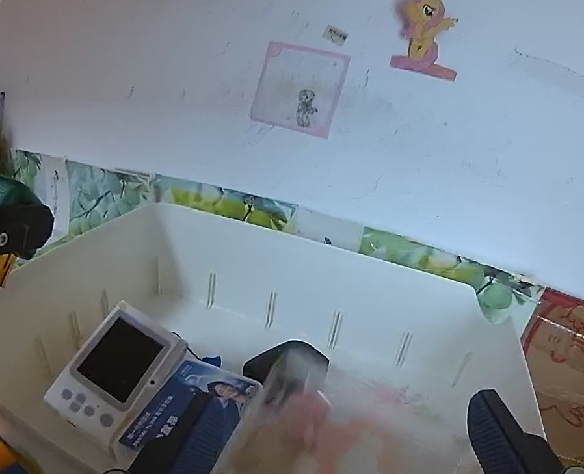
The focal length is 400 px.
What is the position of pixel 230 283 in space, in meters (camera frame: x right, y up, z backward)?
(-0.054, -0.040, -0.348)

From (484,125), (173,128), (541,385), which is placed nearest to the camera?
(484,125)

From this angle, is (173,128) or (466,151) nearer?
(466,151)

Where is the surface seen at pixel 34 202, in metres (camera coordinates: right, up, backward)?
(-0.108, 0.018, -0.143)

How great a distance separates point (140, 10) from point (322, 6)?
0.20 metres

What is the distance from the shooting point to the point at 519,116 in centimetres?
25.3

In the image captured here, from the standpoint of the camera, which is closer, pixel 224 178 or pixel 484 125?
pixel 484 125

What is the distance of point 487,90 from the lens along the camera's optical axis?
258mm

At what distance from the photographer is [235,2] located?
1.019 feet

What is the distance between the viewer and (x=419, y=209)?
302mm

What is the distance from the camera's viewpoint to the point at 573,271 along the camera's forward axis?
26.4 cm

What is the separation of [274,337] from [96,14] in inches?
15.89

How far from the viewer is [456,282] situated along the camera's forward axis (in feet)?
0.93

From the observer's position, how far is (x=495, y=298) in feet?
0.94

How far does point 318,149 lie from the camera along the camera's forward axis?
32.0 centimetres

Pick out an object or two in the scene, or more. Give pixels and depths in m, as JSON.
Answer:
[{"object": "handheld game", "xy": [114, 378], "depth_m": 0.213}]

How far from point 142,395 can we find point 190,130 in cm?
24.1

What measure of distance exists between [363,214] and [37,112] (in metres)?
0.44
